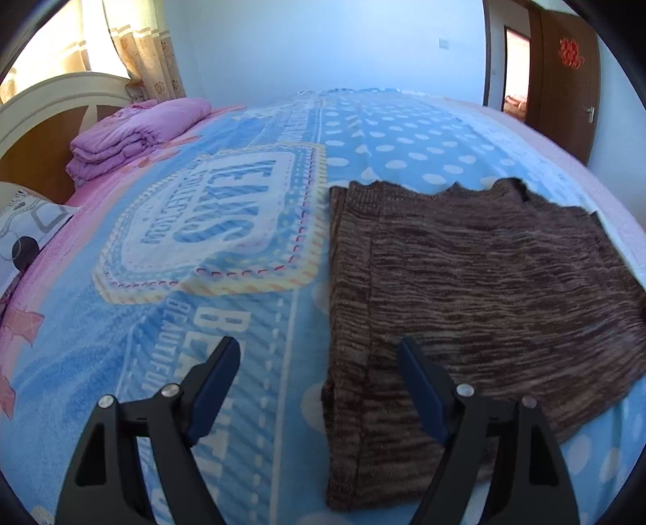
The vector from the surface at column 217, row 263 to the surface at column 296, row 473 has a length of sixteen centimetres.
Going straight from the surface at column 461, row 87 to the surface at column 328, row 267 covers two hundred thirty-seven centimetres.
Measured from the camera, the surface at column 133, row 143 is fifty-four centimetres away.
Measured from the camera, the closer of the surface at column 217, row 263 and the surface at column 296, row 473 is the surface at column 296, row 473.
